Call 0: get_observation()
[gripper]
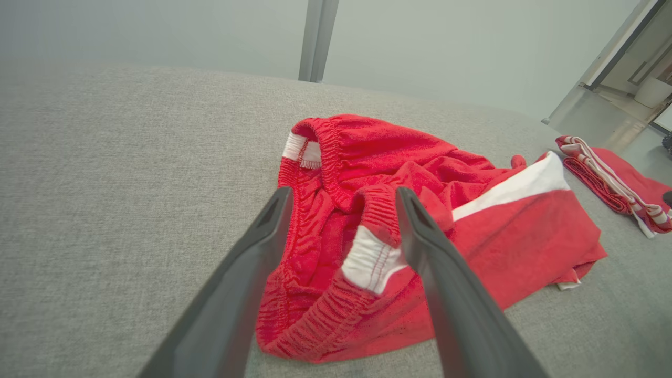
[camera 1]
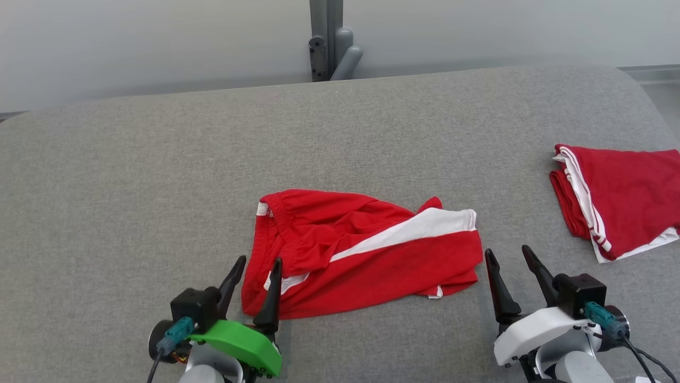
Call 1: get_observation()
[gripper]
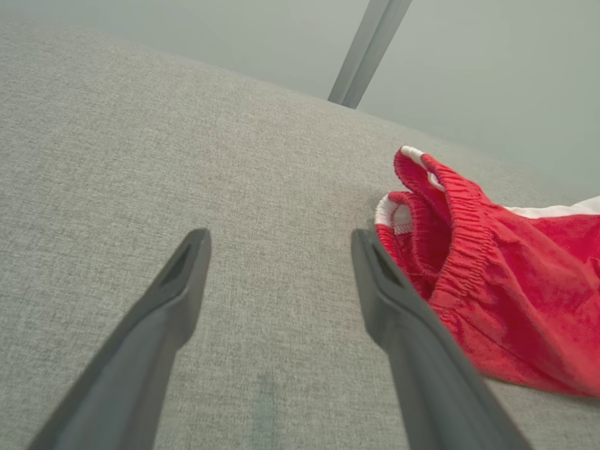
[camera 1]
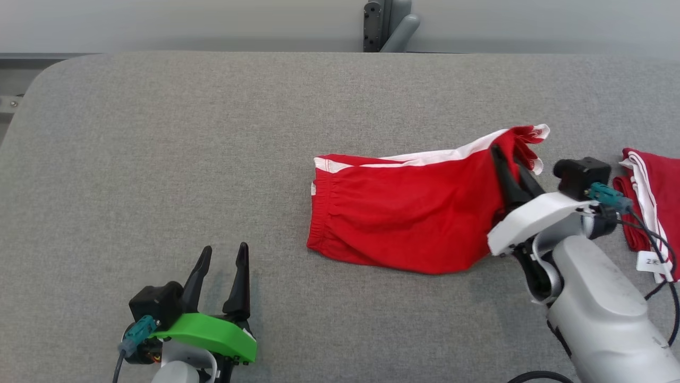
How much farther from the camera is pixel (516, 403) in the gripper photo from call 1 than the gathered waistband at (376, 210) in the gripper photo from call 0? 2.1 inches.
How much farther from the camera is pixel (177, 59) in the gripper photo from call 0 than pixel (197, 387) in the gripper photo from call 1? 16.7 inches.
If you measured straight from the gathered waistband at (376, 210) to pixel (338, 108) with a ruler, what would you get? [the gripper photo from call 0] 8.3 inches.
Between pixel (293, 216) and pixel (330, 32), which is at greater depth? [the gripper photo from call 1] Pixel (330, 32).
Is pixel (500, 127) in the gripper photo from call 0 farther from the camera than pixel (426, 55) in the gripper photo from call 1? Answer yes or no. No.
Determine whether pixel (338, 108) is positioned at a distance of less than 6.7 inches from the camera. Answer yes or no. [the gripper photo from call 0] No.
